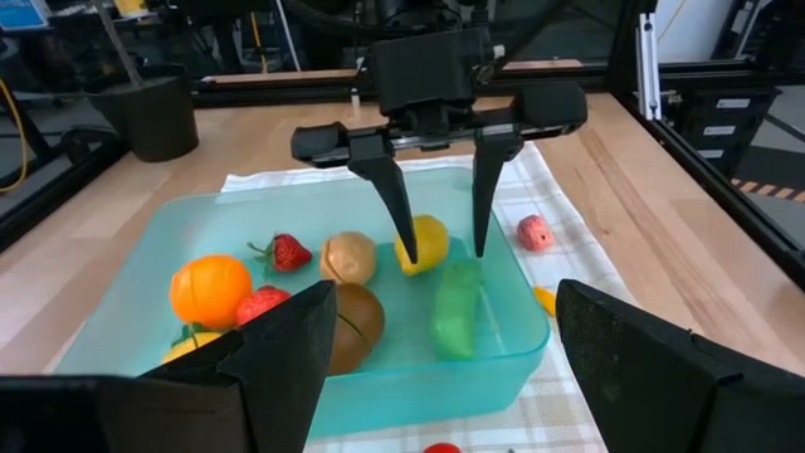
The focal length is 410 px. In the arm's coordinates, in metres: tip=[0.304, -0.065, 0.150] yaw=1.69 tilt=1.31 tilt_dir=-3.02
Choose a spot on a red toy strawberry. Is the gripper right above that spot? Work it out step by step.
Red toy strawberry: pixel (288, 253)
Where the gripper would land: below the image
Error right in the image ≈ -0.110 m
Error up in the image ≈ 0.183 m
Image right, in the arm's axes = (cos(yaw), sin(yaw)) = (cos(1.69), sin(1.69)) = (-0.119, 0.993)
Image up, in the arm's axes = (-sin(yaw), cos(yaw)) = (-0.993, -0.119)
Move = error right × image right + error up × image up = -0.110 × (-0.119, 0.993) + 0.183 × (-0.993, -0.119) = (-0.169, -0.131) m
New position = tip + move = (0.304, -0.065) + (-0.169, -0.131) = (0.135, -0.196) m
Distance to move = √((-0.169)² + (-0.131)²) = 0.214 m
Lined up (within 0.02 m)? 0.214 ≥ 0.02, so no
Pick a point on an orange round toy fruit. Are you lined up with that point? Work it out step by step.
Orange round toy fruit: pixel (209, 288)
Where the gripper would land: below the image
Error right in the image ≈ -0.149 m
Error up in the image ≈ 0.127 m
Image right, in the arm's axes = (cos(yaw), sin(yaw)) = (cos(1.69), sin(1.69)) = (-0.119, 0.993)
Image up, in the arm's axes = (-sin(yaw), cos(yaw)) = (-0.993, -0.119)
Move = error right × image right + error up × image up = -0.149 × (-0.119, 0.993) + 0.127 × (-0.993, -0.119) = (-0.108, -0.163) m
New position = tip + move = (0.304, -0.065) + (-0.108, -0.163) = (0.196, -0.228) m
Distance to move = √((-0.108)² + (-0.163)²) = 0.196 m
Lined up (within 0.02 m)? 0.196 ≥ 0.02, so no
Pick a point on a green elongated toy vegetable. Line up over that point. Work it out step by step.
Green elongated toy vegetable: pixel (455, 306)
Where the gripper would land: below the image
Error right in the image ≈ 0.020 m
Error up in the image ≈ 0.120 m
Image right, in the arm's axes = (cos(yaw), sin(yaw)) = (cos(1.69), sin(1.69)) = (-0.119, 0.993)
Image up, in the arm's axes = (-sin(yaw), cos(yaw)) = (-0.993, -0.119)
Move = error right × image right + error up × image up = 0.020 × (-0.119, 0.993) + 0.120 × (-0.993, -0.119) = (-0.122, 0.006) m
New position = tip + move = (0.304, -0.065) + (-0.122, 0.006) = (0.182, -0.059) m
Distance to move = √((-0.122)² + 0.006²) = 0.122 m
Lined up already (within 0.02 m)? 0.122 ≥ 0.02, so no
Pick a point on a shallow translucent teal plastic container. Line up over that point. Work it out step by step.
Shallow translucent teal plastic container: pixel (165, 246)
Where the gripper would land: below the image
Error right in the image ≈ -0.198 m
Error up in the image ≈ 0.169 m
Image right, in the arm's axes = (cos(yaw), sin(yaw)) = (cos(1.69), sin(1.69)) = (-0.119, 0.993)
Image up, in the arm's axes = (-sin(yaw), cos(yaw)) = (-0.993, -0.119)
Move = error right × image right + error up × image up = -0.198 × (-0.119, 0.993) + 0.169 × (-0.993, -0.119) = (-0.144, -0.217) m
New position = tip + move = (0.304, -0.065) + (-0.144, -0.217) = (0.160, -0.282) m
Distance to move = √((-0.144)² + (-0.217)²) = 0.260 m
Lined up already (within 0.02 m)? 0.260 ≥ 0.02, so no
